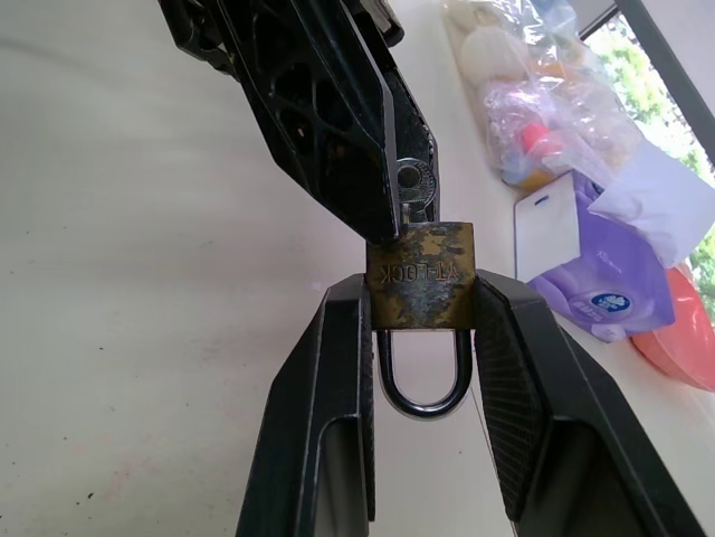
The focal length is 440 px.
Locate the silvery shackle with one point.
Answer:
(420, 374)

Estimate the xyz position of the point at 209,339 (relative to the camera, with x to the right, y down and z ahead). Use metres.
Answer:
(-0.063, 0.031, 0.194)

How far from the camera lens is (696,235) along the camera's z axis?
0.328 metres

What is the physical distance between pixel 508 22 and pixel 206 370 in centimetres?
46.1

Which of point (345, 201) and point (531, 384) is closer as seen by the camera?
point (531, 384)

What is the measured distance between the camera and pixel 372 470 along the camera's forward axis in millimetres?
70

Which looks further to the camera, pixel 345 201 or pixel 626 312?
pixel 626 312

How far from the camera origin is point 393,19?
0.476ft

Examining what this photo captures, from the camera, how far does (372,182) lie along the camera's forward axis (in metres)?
0.094

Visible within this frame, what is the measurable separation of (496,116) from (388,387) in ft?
1.224

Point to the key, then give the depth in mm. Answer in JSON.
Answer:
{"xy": [413, 185], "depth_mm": 112}

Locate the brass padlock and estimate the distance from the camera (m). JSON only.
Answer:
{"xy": [420, 290], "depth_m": 0.094}

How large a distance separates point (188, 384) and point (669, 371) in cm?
45.7

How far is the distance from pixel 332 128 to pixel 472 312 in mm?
47

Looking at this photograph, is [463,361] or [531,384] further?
[463,361]

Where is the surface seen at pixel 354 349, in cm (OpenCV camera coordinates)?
(0.0, 1.3, 6.9)

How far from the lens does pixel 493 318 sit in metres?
0.080

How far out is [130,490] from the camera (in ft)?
0.501

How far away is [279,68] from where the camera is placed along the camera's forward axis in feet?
0.283

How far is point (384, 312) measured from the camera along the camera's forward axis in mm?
95
